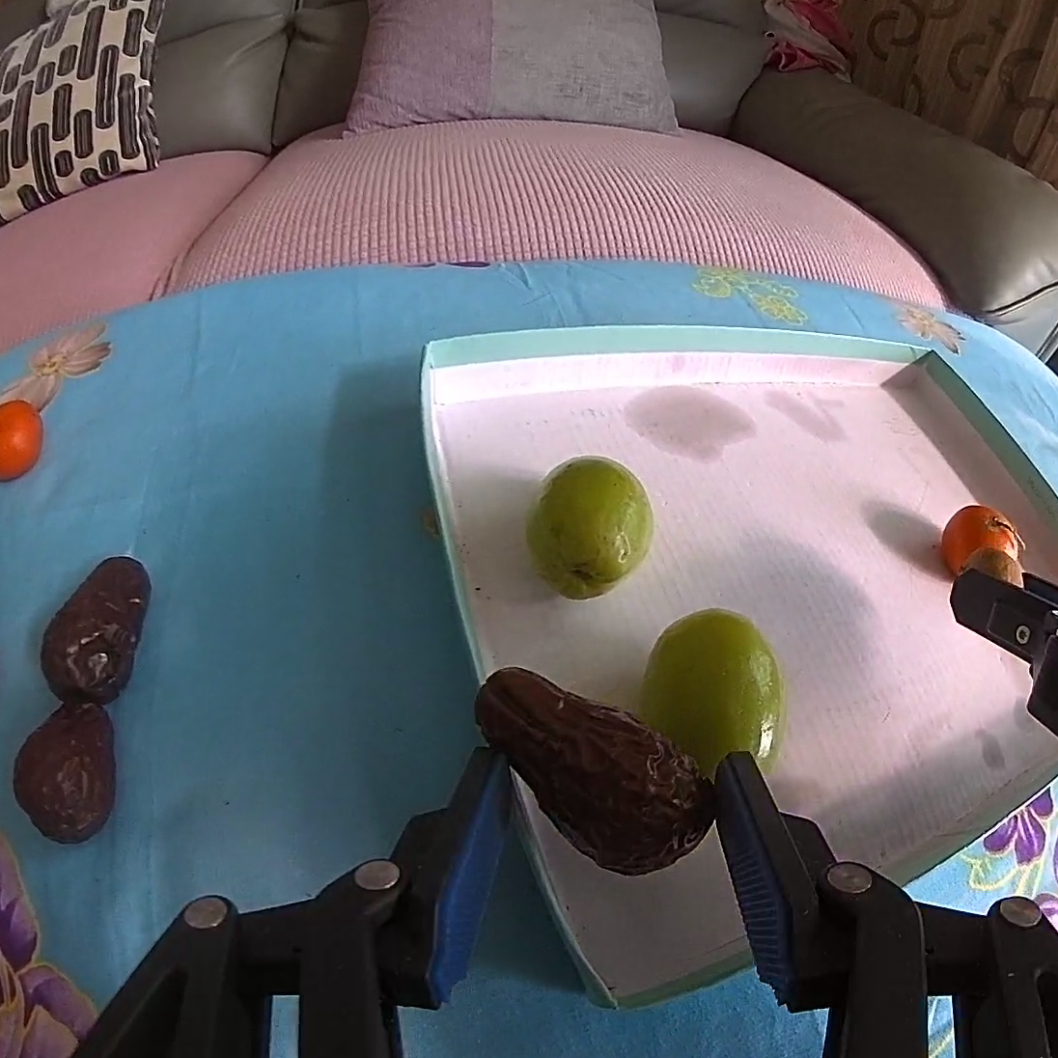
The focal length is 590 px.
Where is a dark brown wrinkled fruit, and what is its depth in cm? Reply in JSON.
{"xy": [620, 788], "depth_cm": 10.4}
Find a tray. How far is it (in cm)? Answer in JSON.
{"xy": [801, 469], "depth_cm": 24.0}
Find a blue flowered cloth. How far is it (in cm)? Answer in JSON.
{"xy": [228, 434], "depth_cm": 19.7}
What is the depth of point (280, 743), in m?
0.143
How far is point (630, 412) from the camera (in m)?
0.238
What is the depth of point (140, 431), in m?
0.190
